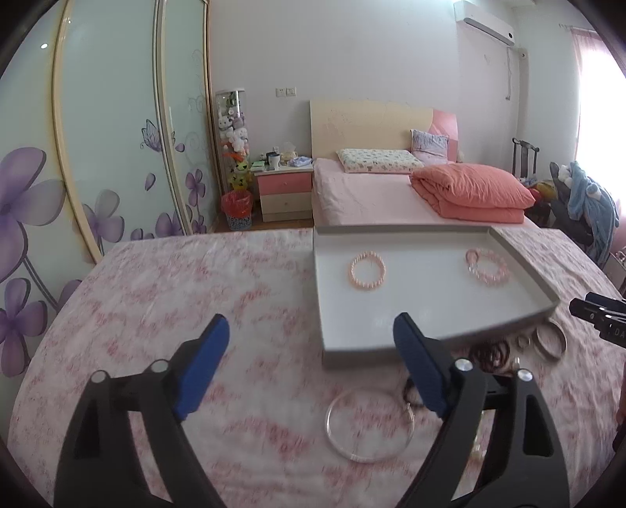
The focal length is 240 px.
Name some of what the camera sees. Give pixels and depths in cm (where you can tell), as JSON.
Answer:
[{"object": "flower charm", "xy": [486, 266], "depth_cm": 30.1}, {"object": "flowered bedspread", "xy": [176, 297], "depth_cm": 27.4}, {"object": "wide silver bangle", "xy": [551, 343]}, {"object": "pink pearl bracelet", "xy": [367, 270]}, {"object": "dark bead bracelet", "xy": [490, 353]}, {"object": "thin silver bangle", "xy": [369, 424]}]

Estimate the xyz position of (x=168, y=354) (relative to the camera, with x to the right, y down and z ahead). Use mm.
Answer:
(-150, 104, 203)

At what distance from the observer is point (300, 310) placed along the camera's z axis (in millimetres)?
259

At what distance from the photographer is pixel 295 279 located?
30.3cm

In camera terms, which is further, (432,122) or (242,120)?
(432,122)

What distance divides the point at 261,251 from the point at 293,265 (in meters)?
0.061

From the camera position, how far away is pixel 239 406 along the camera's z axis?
0.165 m

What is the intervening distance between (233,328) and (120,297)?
0.663 ft

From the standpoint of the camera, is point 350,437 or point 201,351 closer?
point 201,351

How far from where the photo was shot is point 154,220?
1.092m

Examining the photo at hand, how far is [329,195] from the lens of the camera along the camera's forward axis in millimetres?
1360

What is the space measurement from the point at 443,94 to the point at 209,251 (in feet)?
8.469

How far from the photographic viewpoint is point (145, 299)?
0.268 meters

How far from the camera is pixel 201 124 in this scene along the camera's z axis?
5.246 feet

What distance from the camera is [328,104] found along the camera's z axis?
177.3 cm

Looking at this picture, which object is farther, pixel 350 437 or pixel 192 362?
pixel 350 437

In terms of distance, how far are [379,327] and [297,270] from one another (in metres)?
0.135

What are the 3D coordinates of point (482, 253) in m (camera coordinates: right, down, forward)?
(0.283, -0.003, 0.326)
